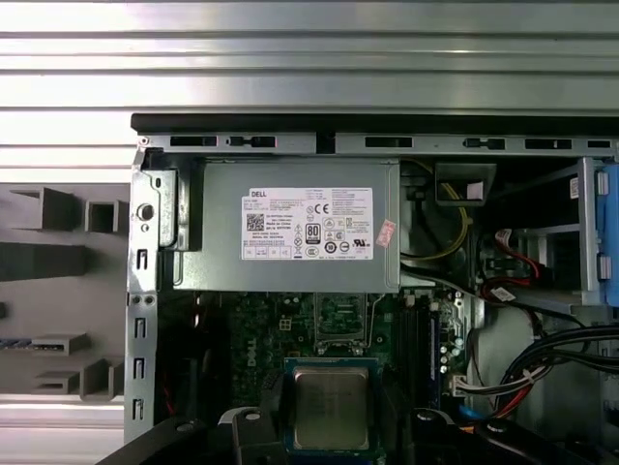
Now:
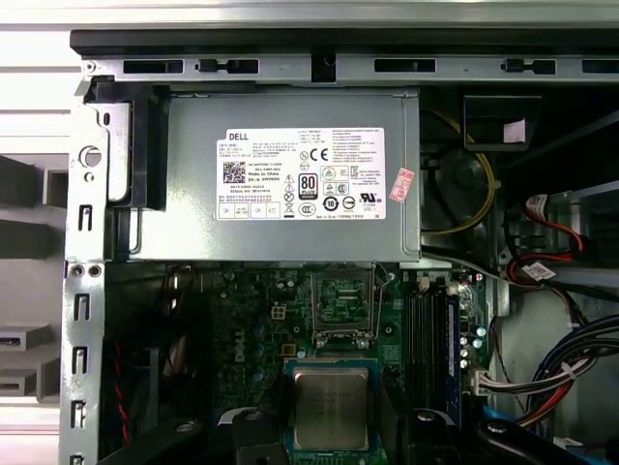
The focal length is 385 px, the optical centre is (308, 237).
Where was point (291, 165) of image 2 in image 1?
[300, 216]
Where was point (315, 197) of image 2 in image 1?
[318, 242]
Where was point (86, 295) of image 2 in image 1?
[143, 319]
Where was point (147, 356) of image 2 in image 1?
[187, 365]
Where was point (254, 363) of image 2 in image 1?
[264, 368]
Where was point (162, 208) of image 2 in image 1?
[199, 250]
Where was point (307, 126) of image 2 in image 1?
[312, 186]
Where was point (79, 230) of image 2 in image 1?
[138, 268]
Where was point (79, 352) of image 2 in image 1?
[138, 362]
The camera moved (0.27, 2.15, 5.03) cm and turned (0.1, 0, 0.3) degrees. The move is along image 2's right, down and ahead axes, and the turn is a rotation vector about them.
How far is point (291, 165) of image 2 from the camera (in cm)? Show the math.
In image 1: (300, 216)
Lens distortion: small
With the camera's turn undone = (300, 216) rotated by (-0.1, 0, -0.3) degrees = (300, 217)
Disparity in y = 217 - 165 = 52 px
Pixels from centre = 217 - 237 = -20 px
Depth = (focal length · move down - pixels from centre · move ahead) / disparity = (385 · 2.15 - (-20) · 5.03) / 52 = (827.75 - (-100.6)) / 52 = 928.35 / 52 = 17.9 cm
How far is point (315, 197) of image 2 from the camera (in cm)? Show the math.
In image 1: (318, 242)
Lens distortion: small
With the camera's turn undone = (318, 242) rotated by (-0.1, 0, -0.3) degrees = (318, 243)
Disparity in y = 243 - 197 = 46 px
Pixels from centre = 243 - 237 = 6 px
Depth = (focal length · move down - pixels from centre · move ahead) / disparity = (385 · 2.15 - 6 · 5.03) / 46 = (827.75 - 30.18) / 46 = 797.57 / 46 = 17.3 cm
